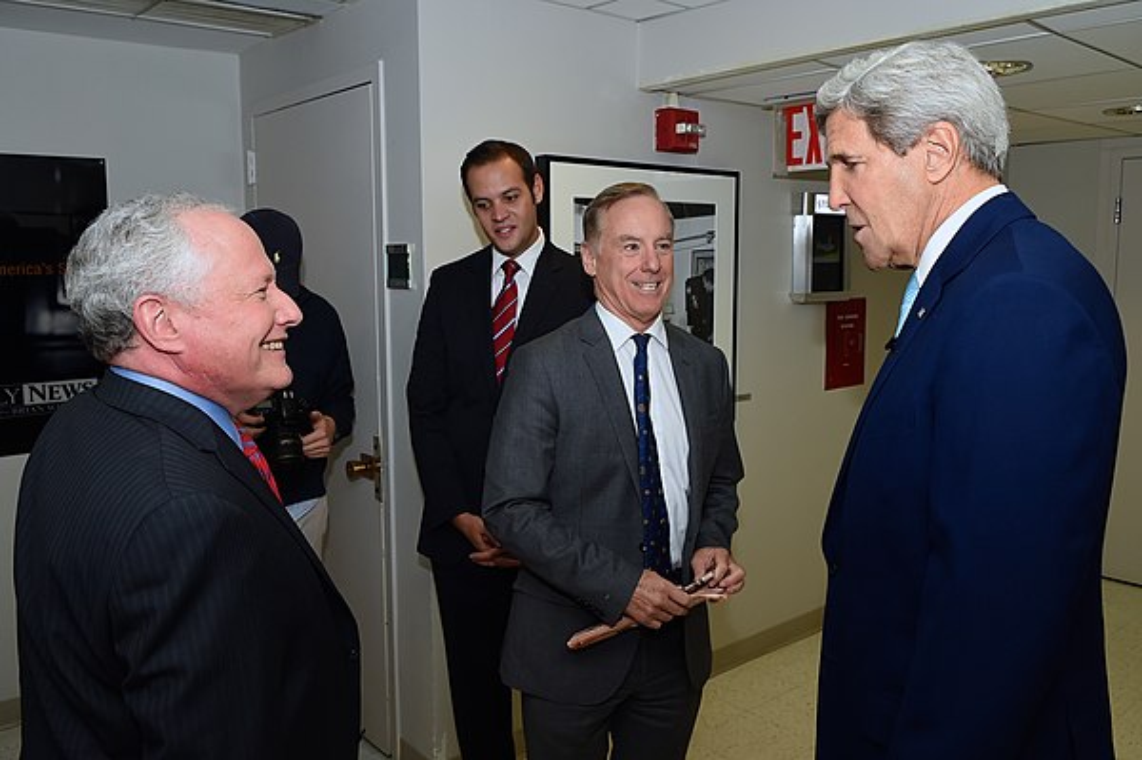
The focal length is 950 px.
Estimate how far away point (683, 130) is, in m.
3.166
